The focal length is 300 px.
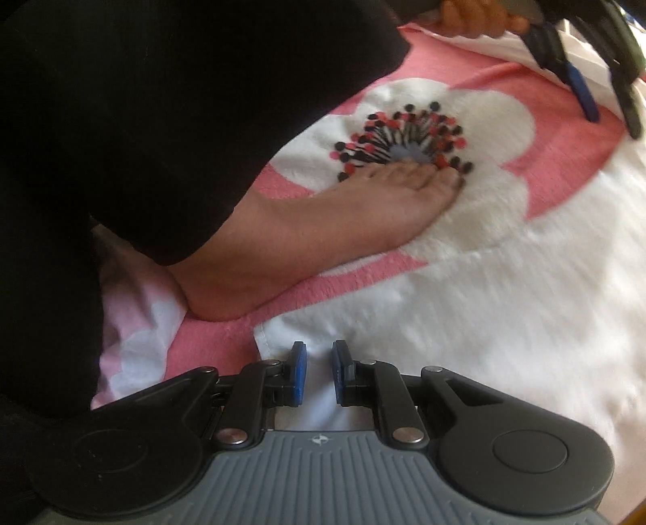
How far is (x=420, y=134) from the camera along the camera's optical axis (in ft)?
0.77

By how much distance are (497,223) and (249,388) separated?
0.559 ft

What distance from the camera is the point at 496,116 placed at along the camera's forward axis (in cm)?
20.1

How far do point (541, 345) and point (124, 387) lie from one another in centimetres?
24.7

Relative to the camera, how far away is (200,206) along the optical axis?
0.13 meters

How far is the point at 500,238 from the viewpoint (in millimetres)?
161

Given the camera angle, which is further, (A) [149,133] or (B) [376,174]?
(B) [376,174]

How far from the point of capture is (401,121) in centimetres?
24.7

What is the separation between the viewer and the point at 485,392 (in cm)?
7.0

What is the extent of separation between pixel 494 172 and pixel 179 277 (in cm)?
23.6

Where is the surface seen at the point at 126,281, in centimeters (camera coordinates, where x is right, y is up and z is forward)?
(-13.9, -0.3, 18.4)

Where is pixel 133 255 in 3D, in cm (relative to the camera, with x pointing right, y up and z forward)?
(-13.1, 1.5, 18.2)

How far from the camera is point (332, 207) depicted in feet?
0.68

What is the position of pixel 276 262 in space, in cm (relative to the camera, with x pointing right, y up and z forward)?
(-2.8, 0.9, 19.2)

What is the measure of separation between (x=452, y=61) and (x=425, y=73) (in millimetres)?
48

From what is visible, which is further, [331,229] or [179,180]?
[331,229]

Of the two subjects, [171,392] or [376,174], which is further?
[376,174]

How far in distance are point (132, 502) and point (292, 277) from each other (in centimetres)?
17.6

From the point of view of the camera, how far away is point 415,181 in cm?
22.0

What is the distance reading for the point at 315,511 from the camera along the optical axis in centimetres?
3.8

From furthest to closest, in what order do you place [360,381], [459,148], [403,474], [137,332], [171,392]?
1. [459,148]
2. [137,332]
3. [360,381]
4. [171,392]
5. [403,474]

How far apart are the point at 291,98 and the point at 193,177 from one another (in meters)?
0.05

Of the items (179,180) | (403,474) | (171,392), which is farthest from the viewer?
(179,180)
